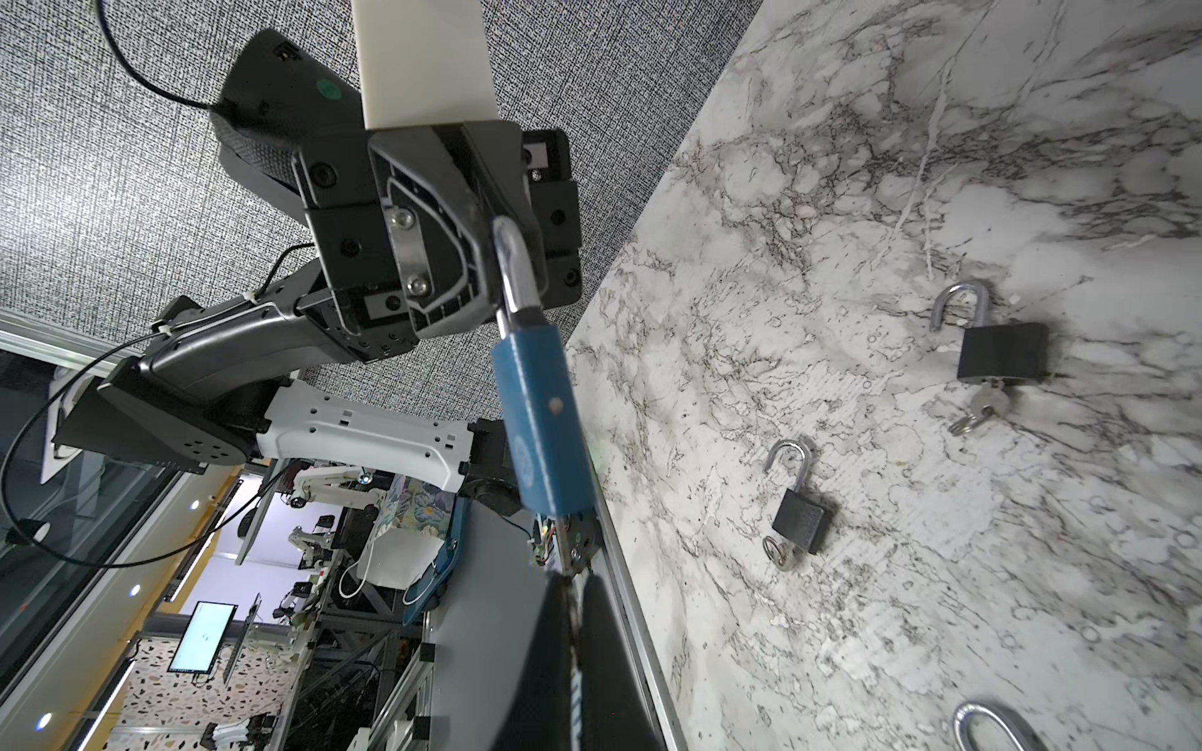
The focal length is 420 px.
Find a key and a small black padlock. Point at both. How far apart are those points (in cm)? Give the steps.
Key: pixel (991, 402), depth ≈ 21.5 cm
Small black padlock: pixel (1003, 353), depth ≈ 21.3 cm
Offset across the image ≈ 2.4 cm
Depth offset = 21.5 - 21.3 = 0.2 cm
Straight-line distance = sqrt(offset across the image^2 + depth offset^2) = sqrt(2.4^2 + 0.2^2) = 2.4 cm
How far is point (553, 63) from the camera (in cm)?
61.5
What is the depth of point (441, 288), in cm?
14.5
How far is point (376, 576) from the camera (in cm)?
87.6
